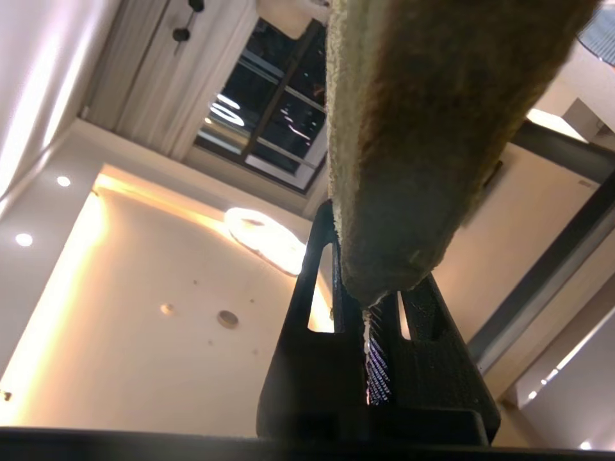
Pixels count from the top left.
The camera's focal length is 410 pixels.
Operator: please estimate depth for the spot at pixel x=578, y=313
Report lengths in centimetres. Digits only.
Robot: 268.1
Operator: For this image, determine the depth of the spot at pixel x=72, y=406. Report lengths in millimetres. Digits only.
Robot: 2249
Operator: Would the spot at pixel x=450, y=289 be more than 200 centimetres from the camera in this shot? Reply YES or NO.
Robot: YES
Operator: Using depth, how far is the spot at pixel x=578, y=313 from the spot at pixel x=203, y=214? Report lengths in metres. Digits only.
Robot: 3.428
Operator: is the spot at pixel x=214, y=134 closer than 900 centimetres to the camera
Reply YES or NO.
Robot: YES
